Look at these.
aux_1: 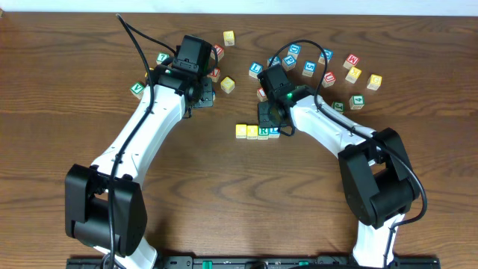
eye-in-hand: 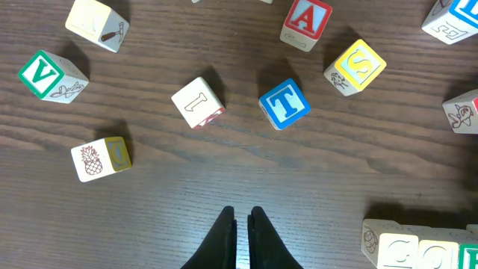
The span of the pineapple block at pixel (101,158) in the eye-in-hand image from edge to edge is 0.03 metres.
